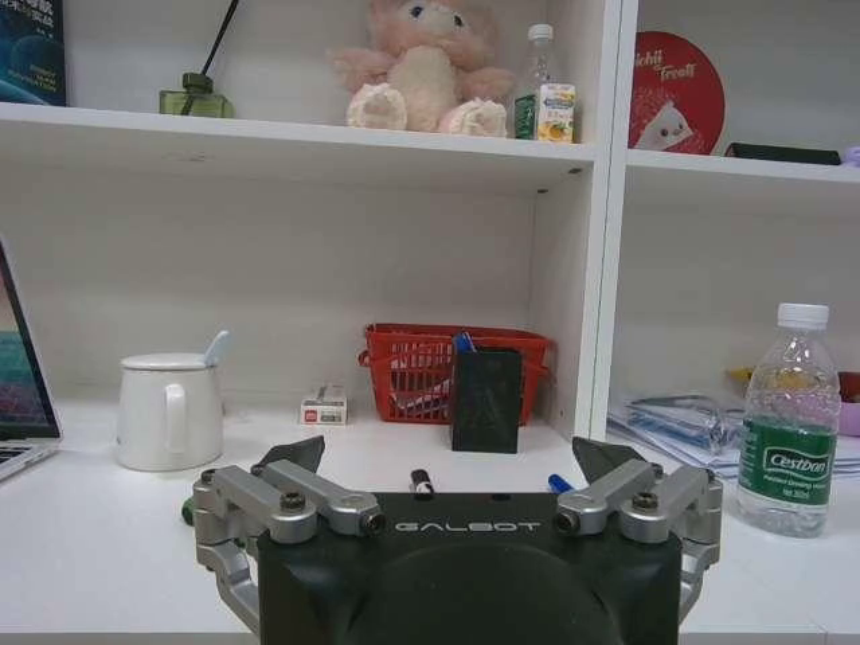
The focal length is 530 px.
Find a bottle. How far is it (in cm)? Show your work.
Pixel: (789, 432)
Endpoints: (779, 534), (802, 304)
Apparent size = sqrt((802 - 779)**2 + (534 - 304)**2) = 231 px
Physical size ~ 17.4 cm
Distance from the camera = focal length * physical size / apparent size = 530 * 17.4 / 231 = 39.9 cm
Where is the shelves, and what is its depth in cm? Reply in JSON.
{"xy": [450, 453], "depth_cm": 54.7}
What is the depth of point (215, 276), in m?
0.784
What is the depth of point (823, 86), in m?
0.818
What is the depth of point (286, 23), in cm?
76.2
